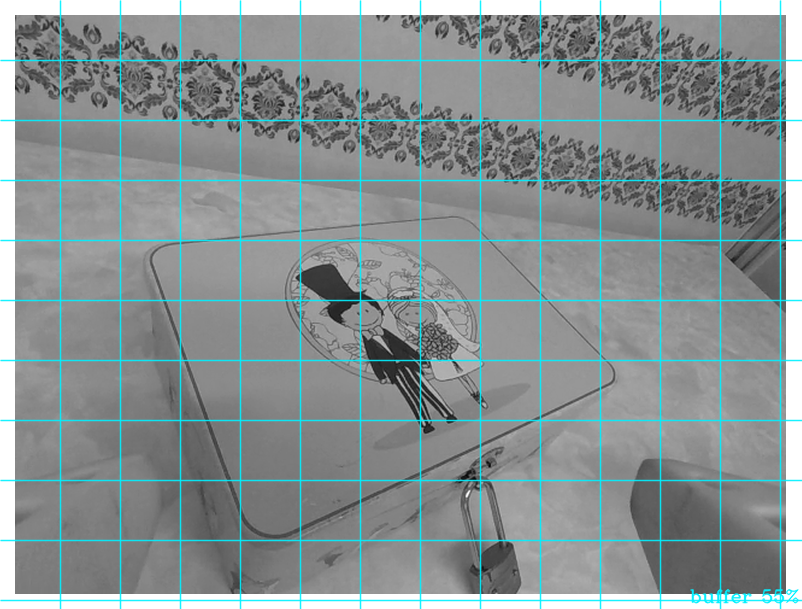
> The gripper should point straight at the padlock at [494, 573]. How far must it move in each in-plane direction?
5.3 centimetres right, 16.5 centimetres down
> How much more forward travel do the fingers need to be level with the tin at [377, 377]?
13.3 centimetres
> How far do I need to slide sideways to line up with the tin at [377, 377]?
1.0 centimetres left
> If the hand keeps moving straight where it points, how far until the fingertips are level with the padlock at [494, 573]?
9.5 centimetres
